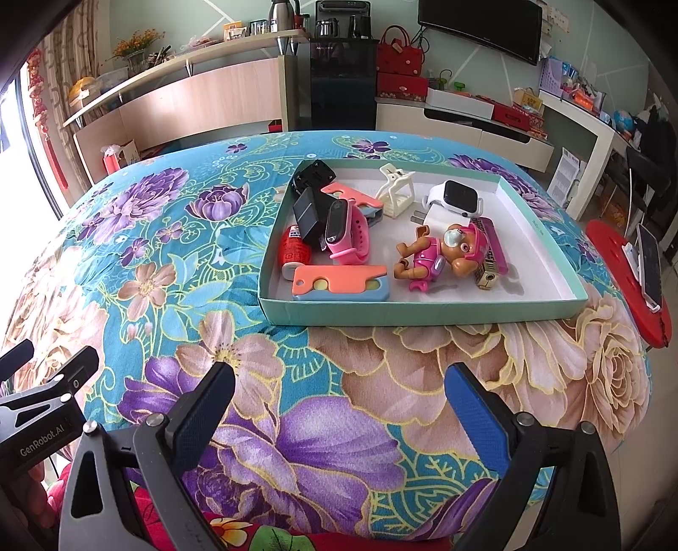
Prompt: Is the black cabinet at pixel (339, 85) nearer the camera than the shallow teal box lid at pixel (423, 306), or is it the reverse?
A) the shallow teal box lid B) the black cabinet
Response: A

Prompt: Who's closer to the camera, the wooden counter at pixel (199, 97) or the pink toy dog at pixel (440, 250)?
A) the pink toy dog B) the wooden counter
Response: A

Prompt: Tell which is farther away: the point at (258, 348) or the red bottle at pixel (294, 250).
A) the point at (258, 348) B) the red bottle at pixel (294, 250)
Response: B

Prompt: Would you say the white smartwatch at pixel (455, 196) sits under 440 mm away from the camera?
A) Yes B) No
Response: A

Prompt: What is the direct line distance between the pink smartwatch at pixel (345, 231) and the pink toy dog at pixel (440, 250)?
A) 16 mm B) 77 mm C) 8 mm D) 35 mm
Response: B

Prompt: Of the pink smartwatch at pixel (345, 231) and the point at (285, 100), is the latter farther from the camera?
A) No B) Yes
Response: B

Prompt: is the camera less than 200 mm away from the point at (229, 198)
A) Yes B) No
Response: B

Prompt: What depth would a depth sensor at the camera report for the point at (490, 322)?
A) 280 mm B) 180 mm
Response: B

